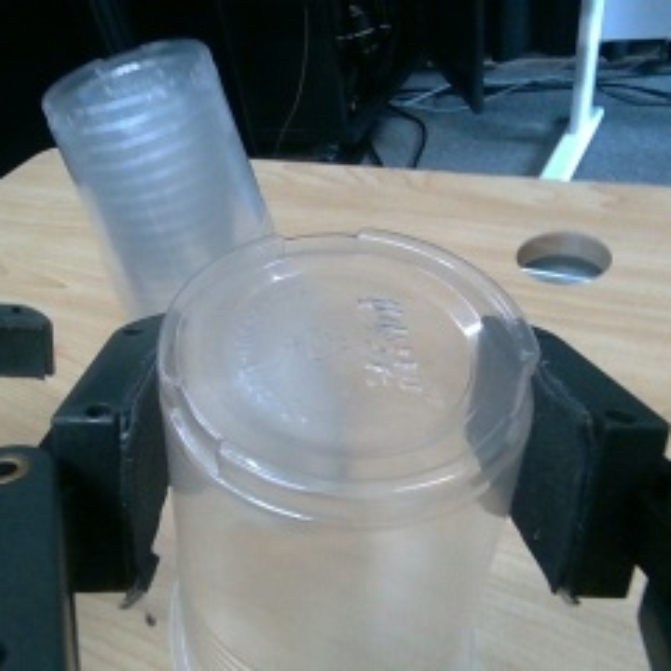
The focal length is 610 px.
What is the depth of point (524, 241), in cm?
36.5
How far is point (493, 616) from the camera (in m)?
0.216
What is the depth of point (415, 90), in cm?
204.7
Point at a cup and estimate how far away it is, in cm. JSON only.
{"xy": [348, 353], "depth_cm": 8.9}
